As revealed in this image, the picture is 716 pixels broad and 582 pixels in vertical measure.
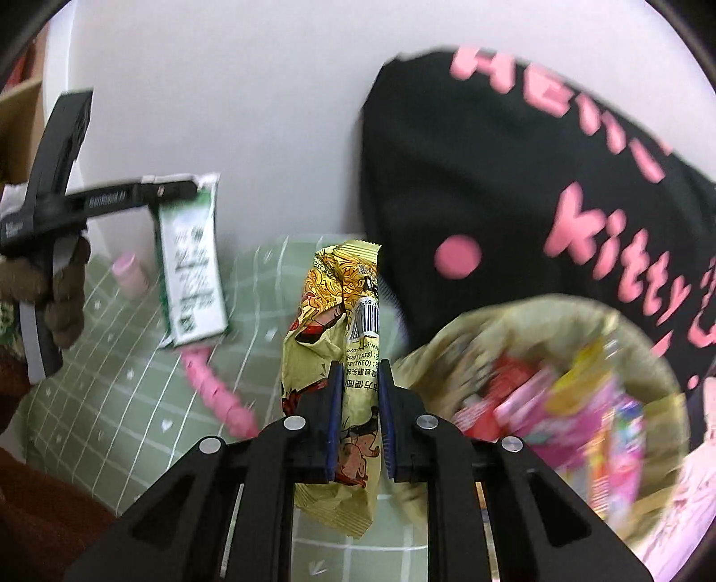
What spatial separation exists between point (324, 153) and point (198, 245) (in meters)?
0.176

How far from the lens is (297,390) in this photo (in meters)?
0.125

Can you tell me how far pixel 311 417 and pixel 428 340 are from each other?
207 millimetres

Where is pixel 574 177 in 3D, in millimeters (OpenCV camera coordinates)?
(189, -107, 167)

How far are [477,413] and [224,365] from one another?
27.5 cm

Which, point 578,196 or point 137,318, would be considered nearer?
point 578,196

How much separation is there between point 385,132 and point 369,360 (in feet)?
0.690

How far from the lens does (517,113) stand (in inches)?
6.65

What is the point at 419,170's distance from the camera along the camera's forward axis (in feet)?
0.714

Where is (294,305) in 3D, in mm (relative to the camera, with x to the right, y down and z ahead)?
(-69, 4, 302)

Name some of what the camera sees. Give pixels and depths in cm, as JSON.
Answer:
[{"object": "trash bag", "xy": [537, 381], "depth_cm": 17.9}, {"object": "yellow wrapper", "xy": [340, 314], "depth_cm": 14.4}]

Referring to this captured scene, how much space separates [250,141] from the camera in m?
0.279

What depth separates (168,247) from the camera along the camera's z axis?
0.194m

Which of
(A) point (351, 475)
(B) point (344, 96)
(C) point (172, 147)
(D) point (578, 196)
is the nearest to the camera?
(A) point (351, 475)

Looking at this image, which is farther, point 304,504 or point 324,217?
point 324,217

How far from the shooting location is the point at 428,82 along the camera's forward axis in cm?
18.4

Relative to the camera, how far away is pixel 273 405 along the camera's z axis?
265mm

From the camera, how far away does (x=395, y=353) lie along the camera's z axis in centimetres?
28.4
